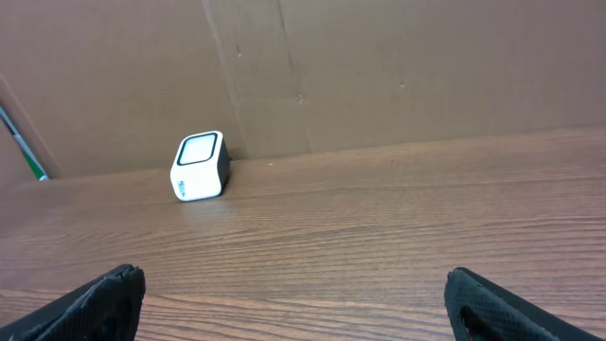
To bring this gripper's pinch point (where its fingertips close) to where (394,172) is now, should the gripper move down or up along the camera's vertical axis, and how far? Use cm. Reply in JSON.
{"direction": "up", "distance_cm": 2.9}

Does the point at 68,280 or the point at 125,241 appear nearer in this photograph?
the point at 68,280

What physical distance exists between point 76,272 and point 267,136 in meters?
0.411

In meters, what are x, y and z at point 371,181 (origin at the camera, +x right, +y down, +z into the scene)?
(0.118, 0.020, 0.507)

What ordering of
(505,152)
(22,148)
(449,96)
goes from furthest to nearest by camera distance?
1. (22,148)
2. (449,96)
3. (505,152)

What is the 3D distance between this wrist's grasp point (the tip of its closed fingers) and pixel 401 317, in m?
0.230

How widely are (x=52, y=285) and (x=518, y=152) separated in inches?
28.82

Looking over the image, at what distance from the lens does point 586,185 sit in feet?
1.283

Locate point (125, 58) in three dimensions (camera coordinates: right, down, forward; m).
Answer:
(-0.383, -0.243, 0.667)

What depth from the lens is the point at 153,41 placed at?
632mm

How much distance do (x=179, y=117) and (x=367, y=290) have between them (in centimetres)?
58.0

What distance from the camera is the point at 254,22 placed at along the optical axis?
22.37 inches

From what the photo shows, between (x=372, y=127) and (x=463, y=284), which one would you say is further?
(x=372, y=127)

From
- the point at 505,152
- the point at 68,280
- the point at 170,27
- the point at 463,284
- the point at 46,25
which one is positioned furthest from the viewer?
the point at 46,25

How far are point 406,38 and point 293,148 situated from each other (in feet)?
1.007

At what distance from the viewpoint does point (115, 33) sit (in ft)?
2.113

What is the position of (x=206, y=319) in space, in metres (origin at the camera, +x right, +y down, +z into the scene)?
(-0.098, 0.158, 0.321)

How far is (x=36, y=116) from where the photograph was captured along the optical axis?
0.818 m

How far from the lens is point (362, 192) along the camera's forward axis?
48.2 cm

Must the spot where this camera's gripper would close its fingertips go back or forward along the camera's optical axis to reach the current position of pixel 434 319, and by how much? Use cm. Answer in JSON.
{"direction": "forward", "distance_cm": 17.6}

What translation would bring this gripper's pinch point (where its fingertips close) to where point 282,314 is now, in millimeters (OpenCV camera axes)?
(-18, 111, 213)

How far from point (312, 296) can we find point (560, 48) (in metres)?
0.543

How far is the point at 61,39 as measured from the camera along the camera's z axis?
683 mm

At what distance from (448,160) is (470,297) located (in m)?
0.480

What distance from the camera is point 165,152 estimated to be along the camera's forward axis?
2.517ft

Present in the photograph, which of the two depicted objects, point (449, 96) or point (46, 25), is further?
point (46, 25)

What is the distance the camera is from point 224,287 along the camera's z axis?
35.8 centimetres
